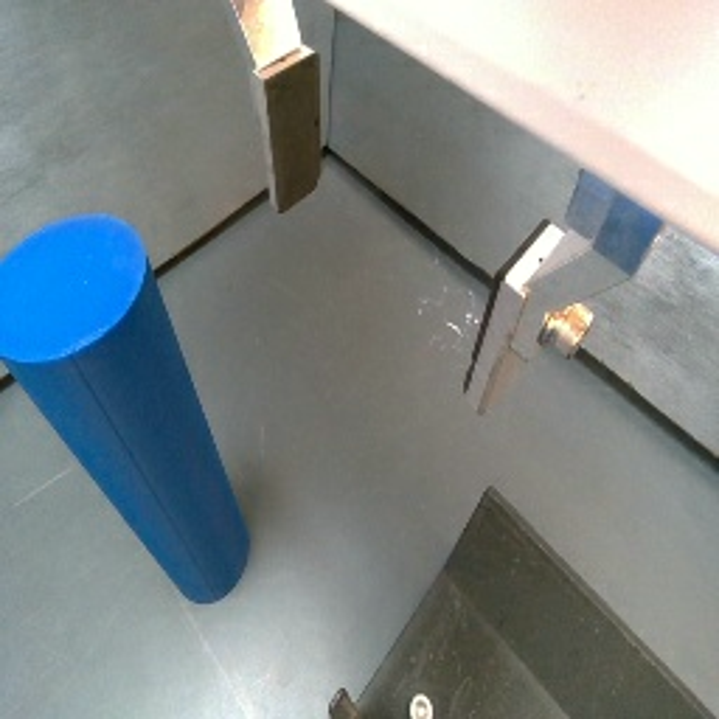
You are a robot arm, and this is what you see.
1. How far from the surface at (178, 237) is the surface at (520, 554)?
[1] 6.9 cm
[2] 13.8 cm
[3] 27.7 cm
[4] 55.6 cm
[3]
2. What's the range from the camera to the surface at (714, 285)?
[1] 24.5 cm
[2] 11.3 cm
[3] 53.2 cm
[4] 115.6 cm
[1]
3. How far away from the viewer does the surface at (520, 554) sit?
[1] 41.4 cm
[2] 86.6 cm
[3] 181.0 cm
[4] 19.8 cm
[4]
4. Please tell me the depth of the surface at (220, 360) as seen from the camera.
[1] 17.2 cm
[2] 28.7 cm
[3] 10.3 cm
[2]
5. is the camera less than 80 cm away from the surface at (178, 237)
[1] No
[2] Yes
[2]
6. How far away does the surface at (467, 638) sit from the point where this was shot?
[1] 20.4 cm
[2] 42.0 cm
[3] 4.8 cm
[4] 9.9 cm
[1]
